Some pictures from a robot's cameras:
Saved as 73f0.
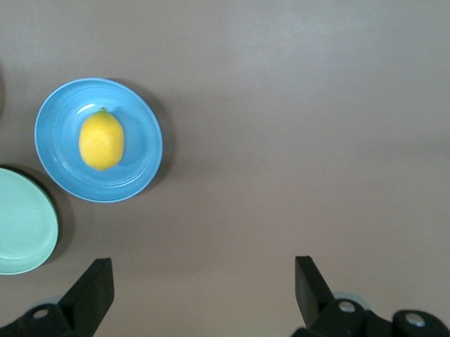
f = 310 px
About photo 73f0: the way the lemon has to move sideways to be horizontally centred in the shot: right.
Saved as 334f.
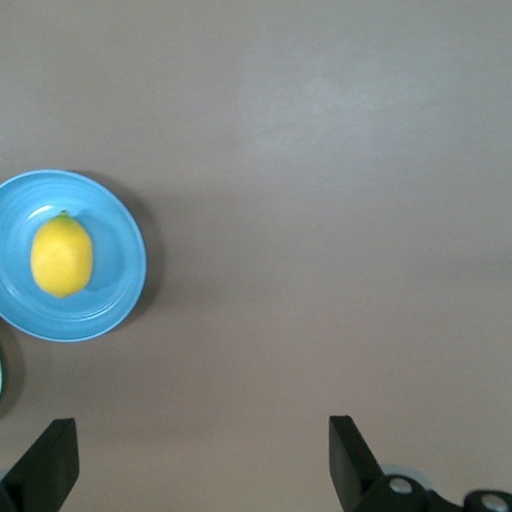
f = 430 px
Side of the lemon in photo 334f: left.
